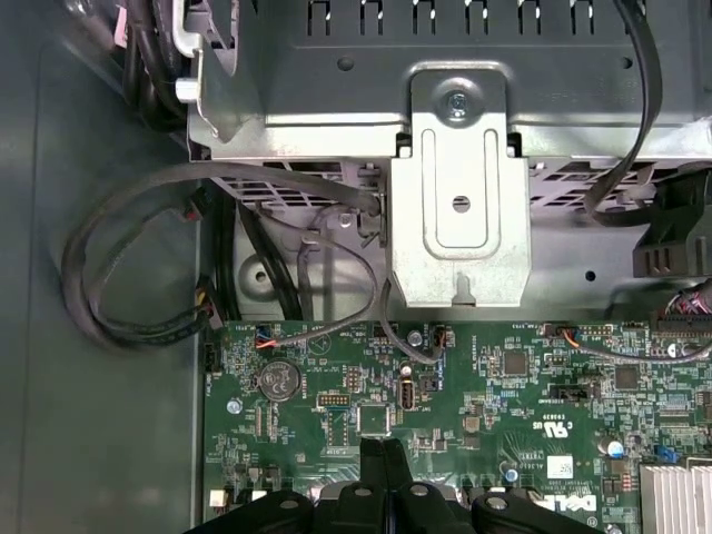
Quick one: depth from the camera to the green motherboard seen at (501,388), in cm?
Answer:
The camera is 22.9cm from the green motherboard seen at (501,388).
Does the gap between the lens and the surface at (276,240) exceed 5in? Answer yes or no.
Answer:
yes
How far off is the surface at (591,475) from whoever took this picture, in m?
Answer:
0.225m or so.
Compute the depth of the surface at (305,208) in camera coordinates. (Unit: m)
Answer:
Looks like 0.244m.
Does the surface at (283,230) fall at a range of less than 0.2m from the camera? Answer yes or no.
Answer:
no
